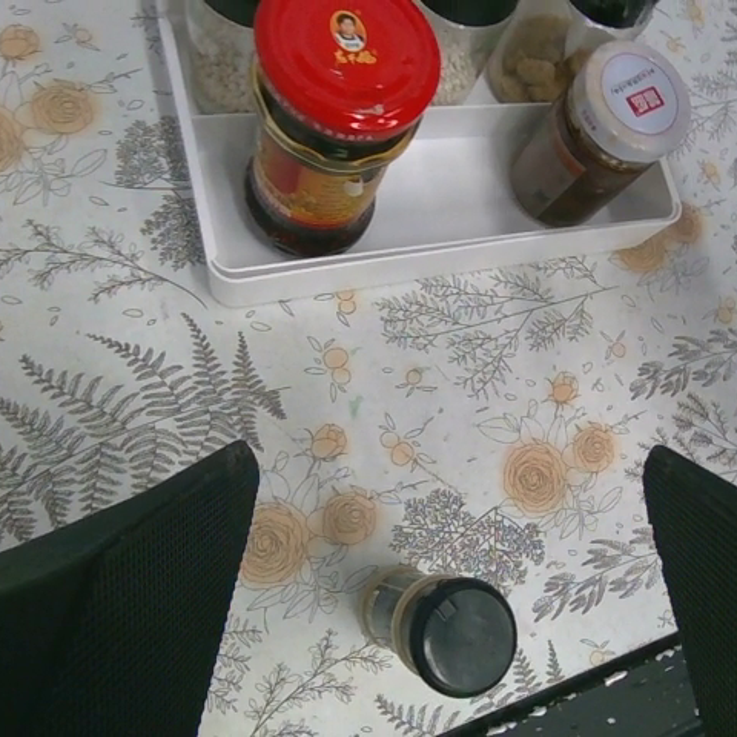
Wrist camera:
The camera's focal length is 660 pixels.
Query: What would you say the width of the white-lidded jar @ (614, 126) is? In centimeters, please. Answer in JSON.
Result: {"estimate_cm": 5.7}
Query: How long is the white-lidded jar @ (614, 126) at its longest point? In centimeters, please. Answer in JSON.
Result: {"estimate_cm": 10.7}
Query: Which one is farther, camera-wise: the red-lidded jar @ (347, 57) or the white tray? Answer in JSON.
Result: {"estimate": "white tray"}
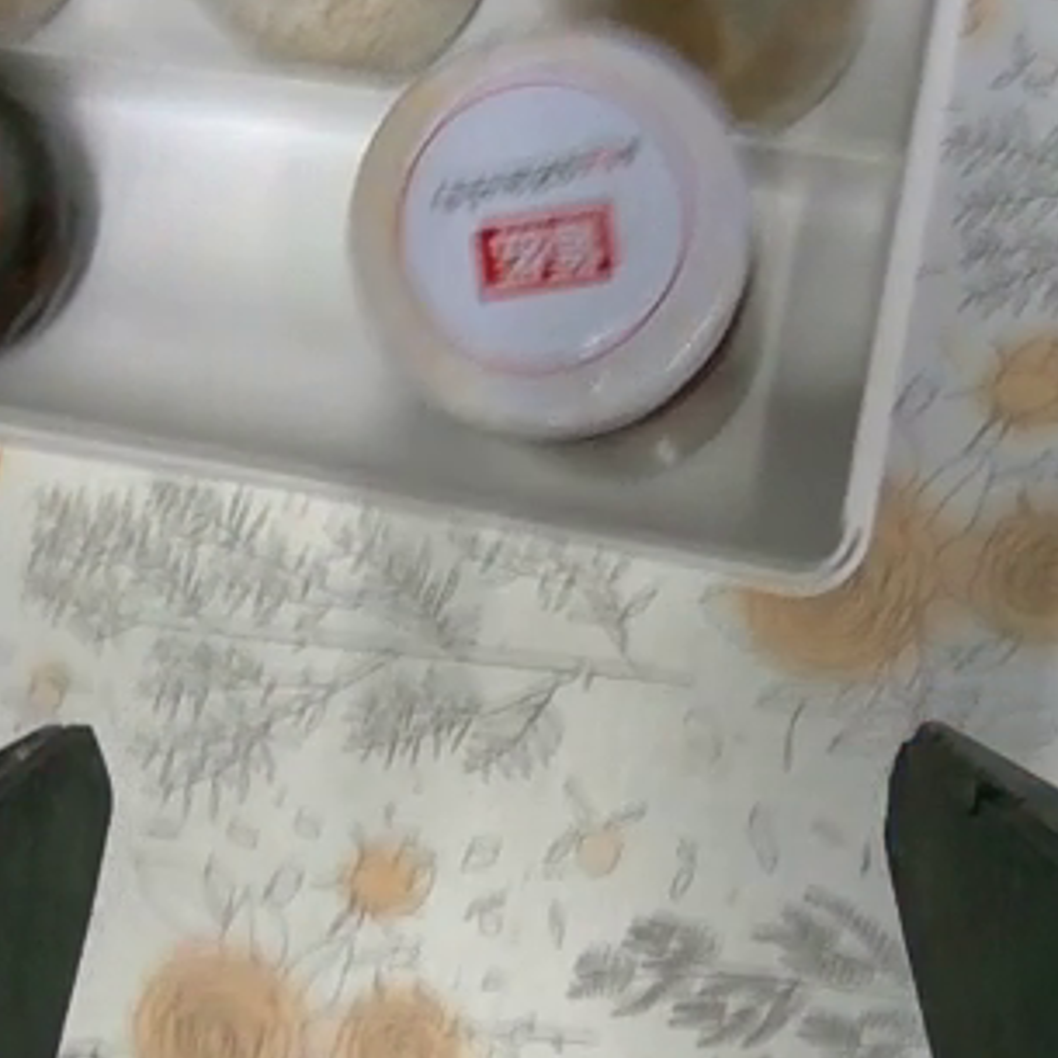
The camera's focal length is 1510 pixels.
Query: Which one is farther, camera-wise: the white-lidded jar @ (549, 202) or the tray? Answer in JSON.
Result: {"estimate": "tray"}
